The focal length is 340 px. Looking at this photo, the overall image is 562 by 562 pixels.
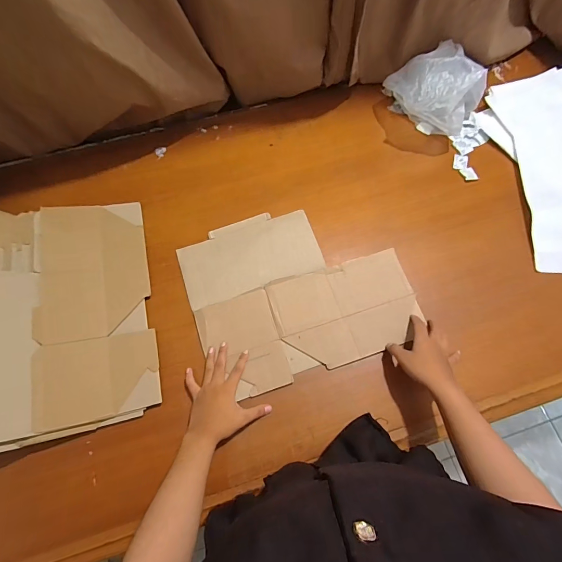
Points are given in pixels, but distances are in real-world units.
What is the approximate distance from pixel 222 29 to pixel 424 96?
1.290ft

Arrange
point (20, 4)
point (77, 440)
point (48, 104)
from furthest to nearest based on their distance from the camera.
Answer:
point (48, 104)
point (77, 440)
point (20, 4)

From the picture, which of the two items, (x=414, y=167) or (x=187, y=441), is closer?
(x=187, y=441)

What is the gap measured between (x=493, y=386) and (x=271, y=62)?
69.9 cm

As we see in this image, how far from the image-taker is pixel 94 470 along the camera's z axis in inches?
21.30

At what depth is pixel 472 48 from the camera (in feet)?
2.330

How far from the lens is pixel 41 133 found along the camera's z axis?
69.0 cm

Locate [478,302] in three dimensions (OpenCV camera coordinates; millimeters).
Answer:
(371, 41, 639)

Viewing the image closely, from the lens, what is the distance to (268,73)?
0.653 metres

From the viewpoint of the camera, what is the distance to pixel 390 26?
660mm

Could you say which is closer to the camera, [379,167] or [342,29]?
[342,29]

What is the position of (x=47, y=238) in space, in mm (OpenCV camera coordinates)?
(-424, -78, 617)

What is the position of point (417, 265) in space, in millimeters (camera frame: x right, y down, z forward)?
(266, -30, 661)

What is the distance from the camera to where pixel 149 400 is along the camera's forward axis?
56.0 cm

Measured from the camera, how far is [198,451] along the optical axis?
45.8 centimetres

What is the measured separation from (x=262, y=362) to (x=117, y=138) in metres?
0.589

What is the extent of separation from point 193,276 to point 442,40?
0.691m

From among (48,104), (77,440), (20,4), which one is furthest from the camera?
(48,104)

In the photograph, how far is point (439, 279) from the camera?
0.658 metres

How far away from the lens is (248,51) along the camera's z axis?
23.79 inches

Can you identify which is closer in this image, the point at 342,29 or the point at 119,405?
the point at 119,405

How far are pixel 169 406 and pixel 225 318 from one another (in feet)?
0.586

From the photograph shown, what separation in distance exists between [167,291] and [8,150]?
0.465m
